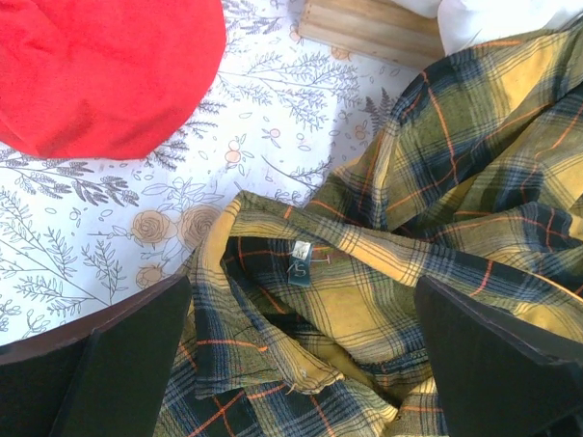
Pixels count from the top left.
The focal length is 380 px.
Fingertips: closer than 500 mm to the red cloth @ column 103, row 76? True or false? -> True.
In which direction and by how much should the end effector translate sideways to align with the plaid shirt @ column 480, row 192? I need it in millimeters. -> right by 146
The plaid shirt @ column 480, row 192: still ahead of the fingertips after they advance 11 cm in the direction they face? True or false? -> True.
